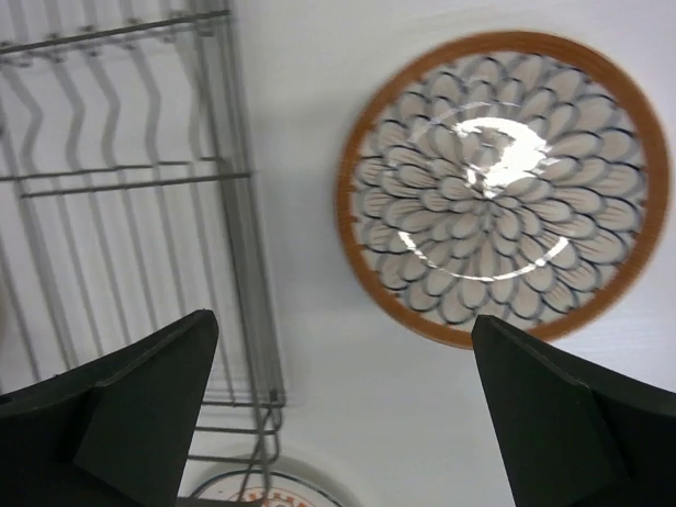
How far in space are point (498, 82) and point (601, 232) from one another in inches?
4.86

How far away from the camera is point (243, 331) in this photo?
1.216 feet

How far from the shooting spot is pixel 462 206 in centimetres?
30.8

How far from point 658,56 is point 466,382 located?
0.844ft

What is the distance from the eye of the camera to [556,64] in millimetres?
270

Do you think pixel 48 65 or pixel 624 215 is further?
pixel 48 65

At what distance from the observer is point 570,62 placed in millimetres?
266

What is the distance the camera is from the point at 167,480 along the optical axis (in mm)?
111

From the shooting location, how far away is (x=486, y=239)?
311 mm

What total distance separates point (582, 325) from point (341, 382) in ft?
0.624

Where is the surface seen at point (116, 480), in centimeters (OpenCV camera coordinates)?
(-4.5, 4.6, 8.7)

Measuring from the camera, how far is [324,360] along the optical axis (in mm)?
362

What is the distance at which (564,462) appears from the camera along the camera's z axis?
85 mm

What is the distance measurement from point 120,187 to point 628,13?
1.257 ft

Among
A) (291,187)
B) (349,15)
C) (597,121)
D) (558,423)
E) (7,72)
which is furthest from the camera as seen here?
(7,72)

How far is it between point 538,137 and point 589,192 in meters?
0.051

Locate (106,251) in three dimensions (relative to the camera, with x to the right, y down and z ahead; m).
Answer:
(-0.202, -0.001, 0.380)

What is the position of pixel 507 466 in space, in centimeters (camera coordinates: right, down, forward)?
(4.6, 5.9, 11.5)

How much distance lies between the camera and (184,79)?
1.069 ft

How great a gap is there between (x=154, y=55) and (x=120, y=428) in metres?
0.315

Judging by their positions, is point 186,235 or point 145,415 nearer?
point 145,415

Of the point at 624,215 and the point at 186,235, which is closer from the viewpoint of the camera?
the point at 624,215

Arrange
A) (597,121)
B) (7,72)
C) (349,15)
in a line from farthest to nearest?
1. (7,72)
2. (349,15)
3. (597,121)
